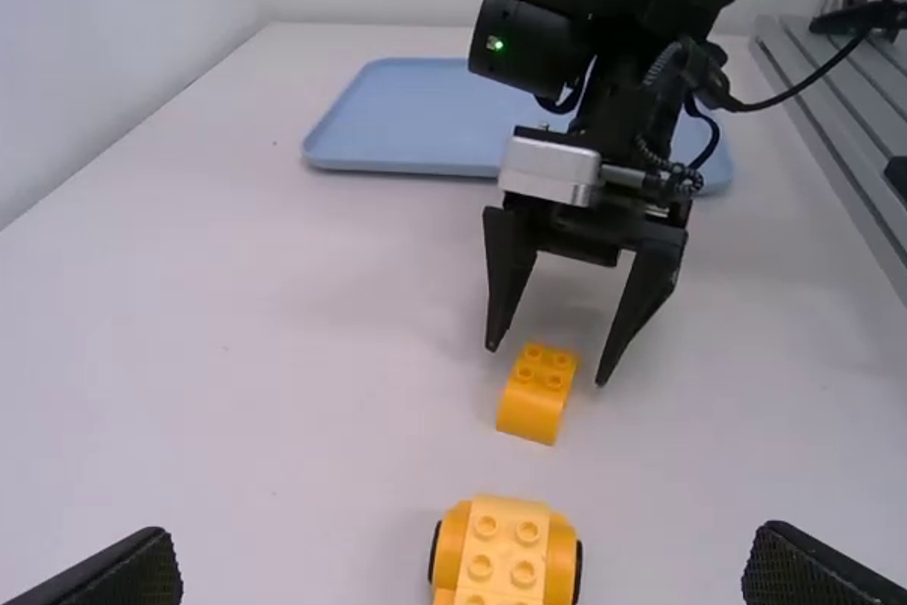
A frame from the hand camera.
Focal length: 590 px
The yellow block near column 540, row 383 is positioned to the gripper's right.
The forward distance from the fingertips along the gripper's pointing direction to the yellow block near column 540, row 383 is 7.7 in.
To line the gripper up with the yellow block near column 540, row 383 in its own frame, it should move 1.6 in to the right and 3.1 in down.
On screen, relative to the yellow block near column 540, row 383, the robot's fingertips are lower.
